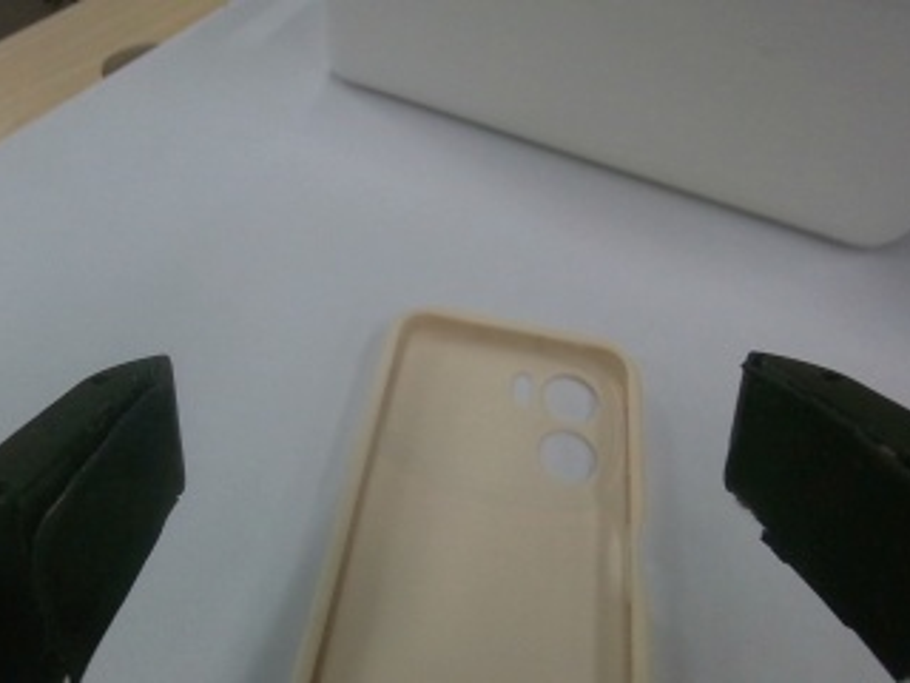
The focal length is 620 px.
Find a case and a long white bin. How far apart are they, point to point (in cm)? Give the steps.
Case: at (487, 525), depth ≈ 17.2 cm
Long white bin: at (700, 98), depth ≈ 22.9 cm
Gap in the image plane ≈ 16.8 cm
Depth gap = 22.9 − 17.2 = 5.7 cm
Total distance = √(gap in the image plane² + depth gap²) = √(16.8² + 5.7²) = 17.7 cm
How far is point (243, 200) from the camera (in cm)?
24.6
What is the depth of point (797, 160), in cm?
23.2
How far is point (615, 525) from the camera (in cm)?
17.4
